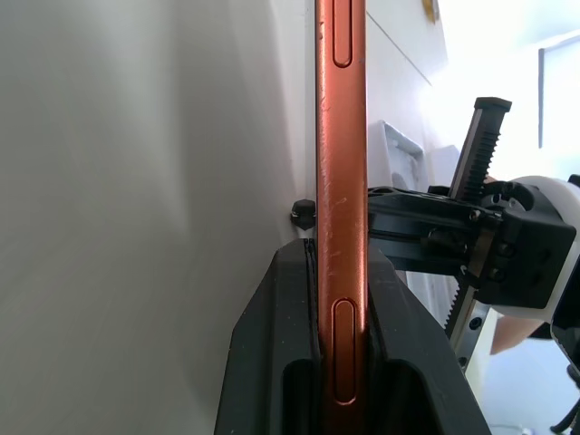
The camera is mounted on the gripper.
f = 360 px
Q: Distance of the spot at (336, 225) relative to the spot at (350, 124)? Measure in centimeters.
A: 2.0 centimeters
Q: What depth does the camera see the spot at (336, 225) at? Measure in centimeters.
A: 6.5 centimeters
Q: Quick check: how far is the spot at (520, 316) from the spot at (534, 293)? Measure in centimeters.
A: 1.1 centimeters
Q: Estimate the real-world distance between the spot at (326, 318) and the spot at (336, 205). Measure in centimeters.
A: 2.0 centimeters
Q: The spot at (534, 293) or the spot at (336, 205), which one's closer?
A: the spot at (336, 205)
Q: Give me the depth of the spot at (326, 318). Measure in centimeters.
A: 6.2 centimeters
